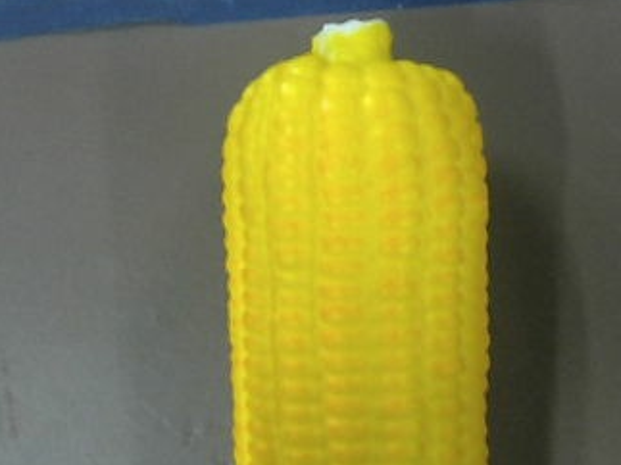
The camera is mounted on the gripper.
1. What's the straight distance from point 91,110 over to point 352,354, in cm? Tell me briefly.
Around 8.8 cm.
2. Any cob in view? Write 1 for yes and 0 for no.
1
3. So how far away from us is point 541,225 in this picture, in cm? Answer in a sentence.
That's 19.2 cm.
